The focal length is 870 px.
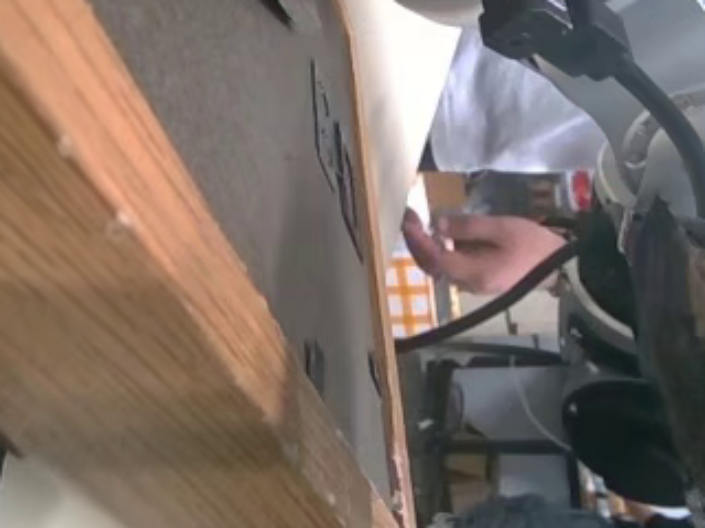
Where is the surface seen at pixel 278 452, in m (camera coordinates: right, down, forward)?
(-0.006, 0.014, 0.069)

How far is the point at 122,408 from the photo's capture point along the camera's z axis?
0.062 m

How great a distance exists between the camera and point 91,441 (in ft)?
0.215

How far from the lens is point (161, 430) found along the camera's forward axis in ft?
0.213

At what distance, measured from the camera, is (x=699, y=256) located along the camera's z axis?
0.087 m

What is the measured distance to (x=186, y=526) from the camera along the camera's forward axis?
7.6 cm

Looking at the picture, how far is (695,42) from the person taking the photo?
218 millimetres

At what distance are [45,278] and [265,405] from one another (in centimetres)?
2.0

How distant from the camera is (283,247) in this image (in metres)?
0.087

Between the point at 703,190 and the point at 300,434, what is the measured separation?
17.9 centimetres

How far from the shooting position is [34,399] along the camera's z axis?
0.060 meters

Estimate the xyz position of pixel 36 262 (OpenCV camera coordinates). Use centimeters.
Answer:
(-2.2, 0.0, 5.8)

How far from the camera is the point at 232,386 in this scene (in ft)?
0.206

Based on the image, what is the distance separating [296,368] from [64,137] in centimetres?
3.3

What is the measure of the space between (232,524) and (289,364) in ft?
0.050

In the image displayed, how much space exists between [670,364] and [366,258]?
5.0 centimetres

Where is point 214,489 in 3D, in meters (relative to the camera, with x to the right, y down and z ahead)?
(-0.011, 0.018, 0.072)
